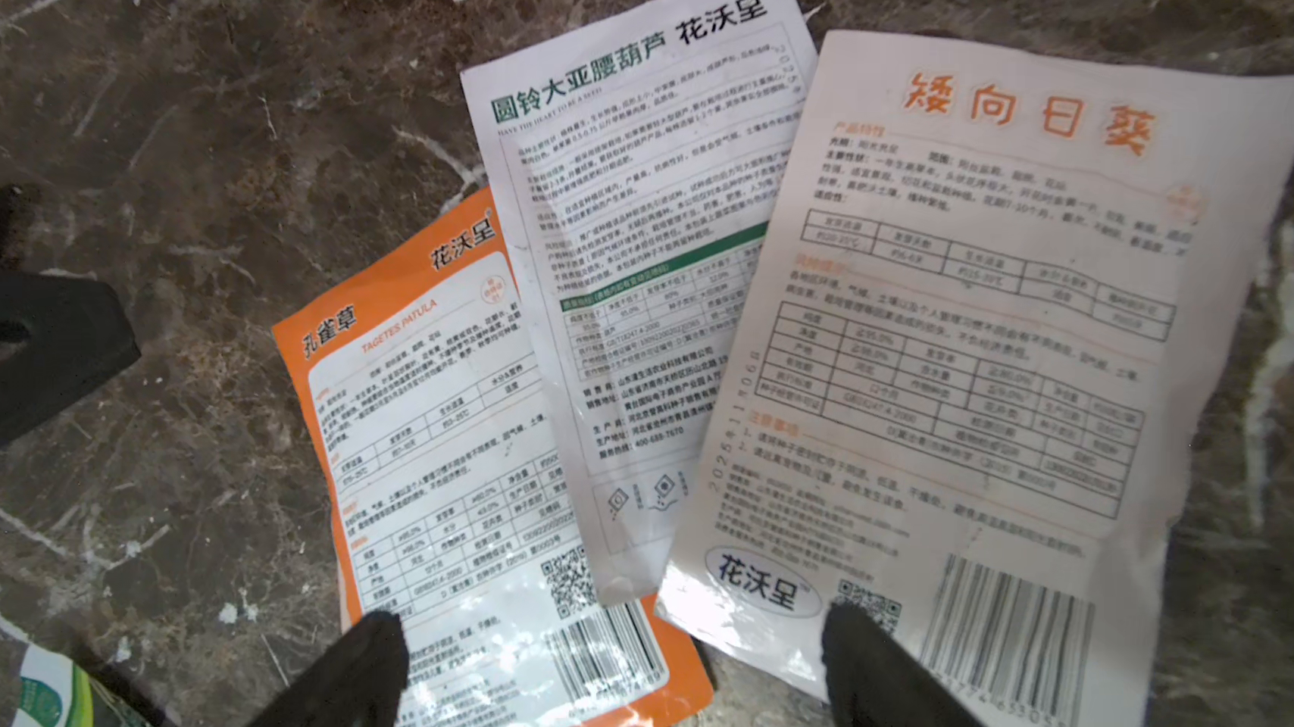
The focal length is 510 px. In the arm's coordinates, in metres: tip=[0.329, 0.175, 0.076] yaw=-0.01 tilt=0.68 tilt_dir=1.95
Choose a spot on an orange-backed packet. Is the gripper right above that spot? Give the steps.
Orange-backed packet: pixel (546, 678)
Spot straight below the gripper: (668, 568)
Error right in the image ≈ -0.039 m
Error up in the image ≈ -0.032 m
Image right, in the arm's axes = (cos(yaw), sin(yaw)) = (cos(-0.01), sin(-0.01)) = (1.000, -0.010)
Image up, in the arm's axes = (-sin(yaw), cos(yaw)) = (0.010, 1.000)
Move = error right × image right + error up × image up = -0.039 × (1.000, -0.010) + (-0.032) × (0.010, 1.000) = (-0.039, -0.032) m
Goal = tip + move = (0.329, 0.175) + (-0.039, -0.032) = (0.290, 0.143) m
Distance to move = √((-0.039)² + (-0.032)²) = 0.050 m
Lined up (within 0.02 m)? 0.050 ≥ 0.02, so no
